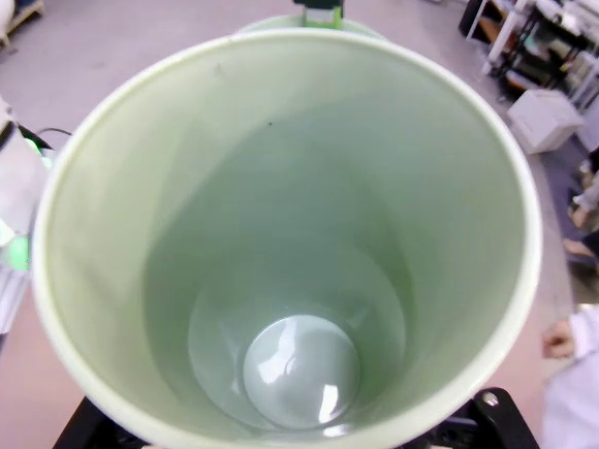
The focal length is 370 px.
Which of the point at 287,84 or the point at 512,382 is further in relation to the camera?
the point at 512,382

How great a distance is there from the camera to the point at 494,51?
2.150 meters

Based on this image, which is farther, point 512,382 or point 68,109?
point 68,109

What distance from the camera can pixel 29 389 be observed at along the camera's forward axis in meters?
0.269

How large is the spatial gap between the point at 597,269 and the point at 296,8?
2.530 metres

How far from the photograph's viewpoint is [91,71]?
1.785 metres

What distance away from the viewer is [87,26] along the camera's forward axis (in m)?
2.059

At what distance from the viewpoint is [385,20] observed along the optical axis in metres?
2.459

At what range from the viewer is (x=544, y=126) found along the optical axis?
5.584 feet

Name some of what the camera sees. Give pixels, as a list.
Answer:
- cup [288,252]

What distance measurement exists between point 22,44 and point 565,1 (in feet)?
12.585

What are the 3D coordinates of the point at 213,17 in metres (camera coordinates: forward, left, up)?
(2.188, 0.568, 1.384)

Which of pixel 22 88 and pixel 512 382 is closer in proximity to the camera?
pixel 512 382

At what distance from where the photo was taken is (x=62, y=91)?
5.515 ft

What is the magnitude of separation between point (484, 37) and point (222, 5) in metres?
2.026

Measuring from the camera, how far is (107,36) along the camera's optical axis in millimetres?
1992

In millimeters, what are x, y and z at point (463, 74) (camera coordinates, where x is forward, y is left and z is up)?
(2214, -1099, 1005)

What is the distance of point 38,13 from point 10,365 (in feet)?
10.580
